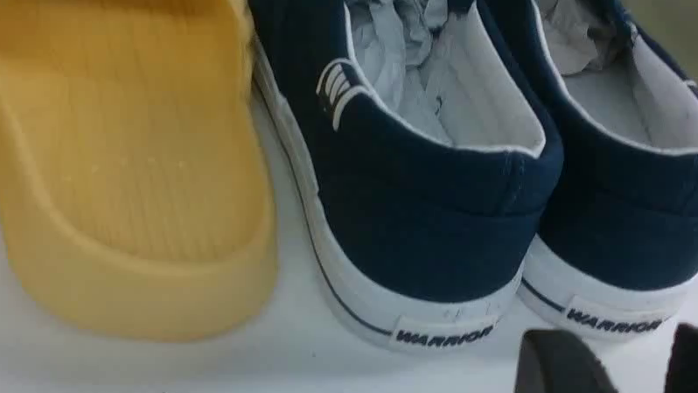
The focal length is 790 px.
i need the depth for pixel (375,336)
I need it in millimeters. approximately 240 mm
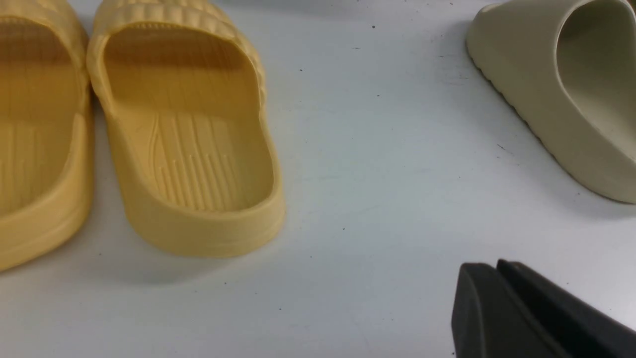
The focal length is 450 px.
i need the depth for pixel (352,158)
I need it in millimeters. approximately 290 mm
